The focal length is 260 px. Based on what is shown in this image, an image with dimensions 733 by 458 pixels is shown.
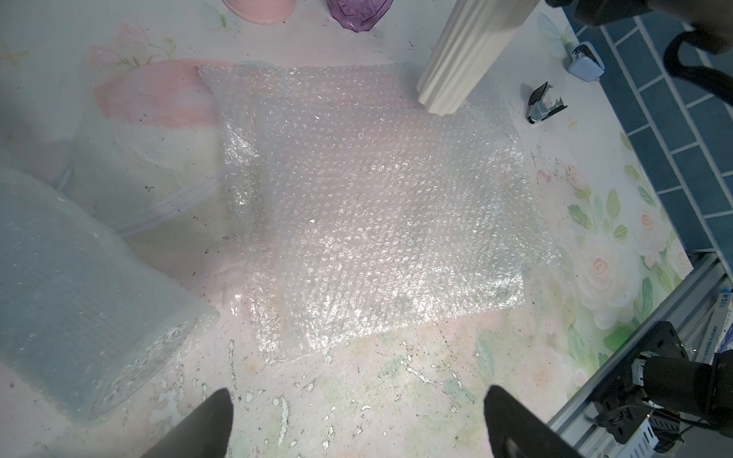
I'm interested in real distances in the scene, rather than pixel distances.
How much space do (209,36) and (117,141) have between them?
5.65 inches

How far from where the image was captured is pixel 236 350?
24.4 centimetres

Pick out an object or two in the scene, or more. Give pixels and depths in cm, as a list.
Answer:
- staple remover (543, 105): 39.8 cm
- tube (79, 285): 16.0 cm
- flat bubble wrap (376, 214): 30.2 cm

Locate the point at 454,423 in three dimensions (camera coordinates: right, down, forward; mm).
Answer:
(109, 193, 292)

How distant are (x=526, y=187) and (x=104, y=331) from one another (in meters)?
0.476

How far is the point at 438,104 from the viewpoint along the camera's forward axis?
314 mm

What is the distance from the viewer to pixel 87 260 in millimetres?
167

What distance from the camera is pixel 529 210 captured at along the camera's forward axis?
0.372 meters

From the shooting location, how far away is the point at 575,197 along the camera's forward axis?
40.5cm

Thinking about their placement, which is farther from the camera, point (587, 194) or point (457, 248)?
point (587, 194)

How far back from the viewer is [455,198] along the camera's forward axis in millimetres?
337

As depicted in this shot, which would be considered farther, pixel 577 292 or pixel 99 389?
pixel 577 292

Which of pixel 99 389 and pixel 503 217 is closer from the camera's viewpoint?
pixel 99 389

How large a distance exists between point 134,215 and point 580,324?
561 millimetres

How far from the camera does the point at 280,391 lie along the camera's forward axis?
0.818 ft

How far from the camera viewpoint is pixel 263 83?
29.1 centimetres

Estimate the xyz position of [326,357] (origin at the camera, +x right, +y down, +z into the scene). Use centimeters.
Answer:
(-3.4, 11.0, 26.5)

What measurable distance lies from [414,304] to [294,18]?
0.357 metres
